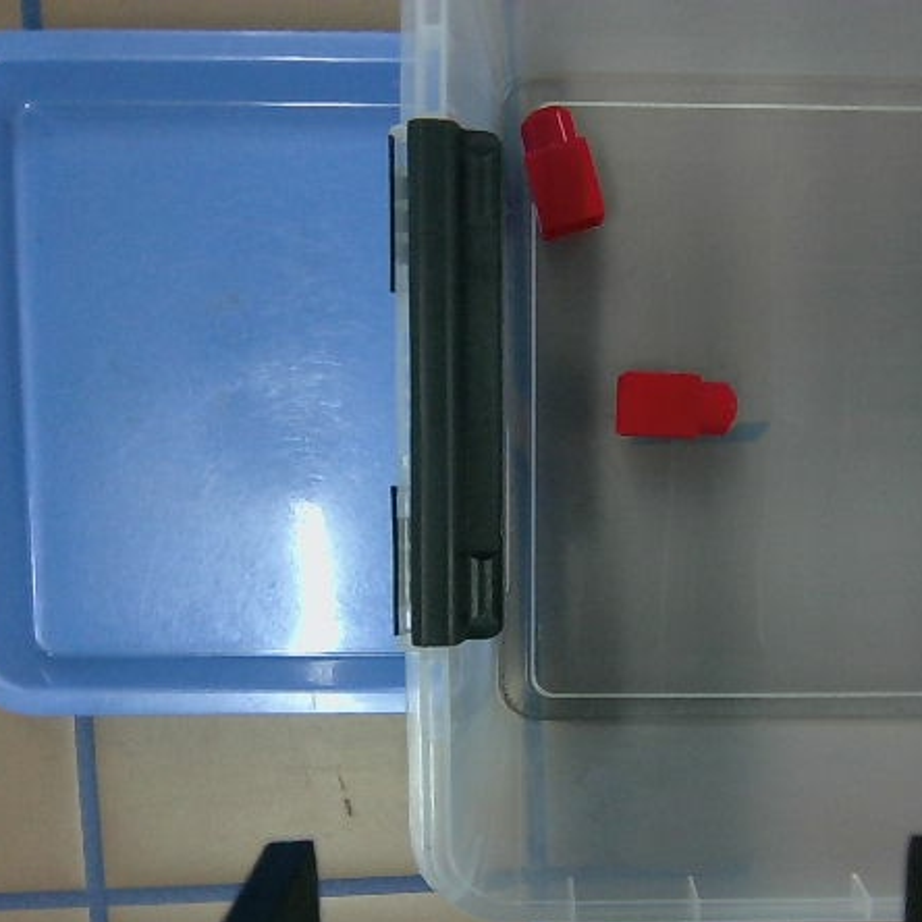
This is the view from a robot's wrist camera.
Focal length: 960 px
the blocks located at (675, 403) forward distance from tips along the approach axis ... 30.9 centimetres
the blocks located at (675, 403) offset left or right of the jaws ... right by 5.1 centimetres
